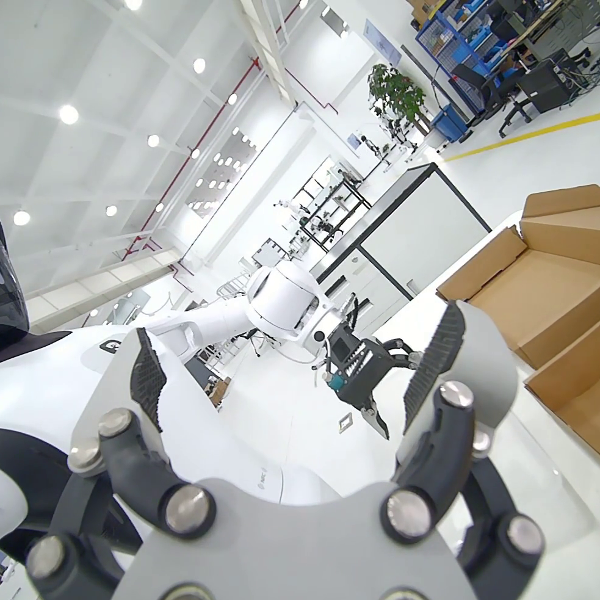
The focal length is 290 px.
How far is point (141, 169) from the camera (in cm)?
485.9
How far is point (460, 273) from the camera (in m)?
0.666
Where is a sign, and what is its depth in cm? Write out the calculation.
Pixel: (381, 38)
Edge pixels: (364, 25), (398, 62)
Apparent size = √((398 − 364)² + (62 − 25)²) = 50 px
Real size ≈ 72.0 cm
Distance from the camera = focal length × real size / apparent size = 290 × 72.0 / 50 = 417.6 cm
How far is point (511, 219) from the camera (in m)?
0.764
